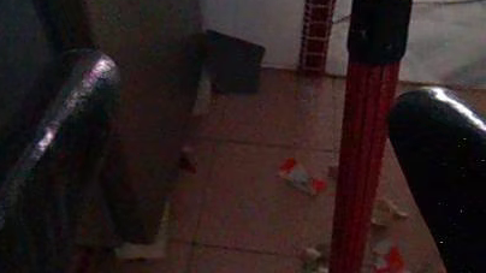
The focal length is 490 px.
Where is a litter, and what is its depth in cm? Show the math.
Position in the image: (292, 171)
Edge pixels: (282, 163), (320, 193)
Span in the image = √((320 - 282)² + (193 - 163)²) = 48 px
True span ≈ 10.6 cm
Depth = focal length · true span / span in the image = 490 · 10.6 / 48 = 108.2 cm
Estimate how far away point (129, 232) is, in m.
0.856
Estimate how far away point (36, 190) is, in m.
0.067
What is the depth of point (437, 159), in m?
0.089
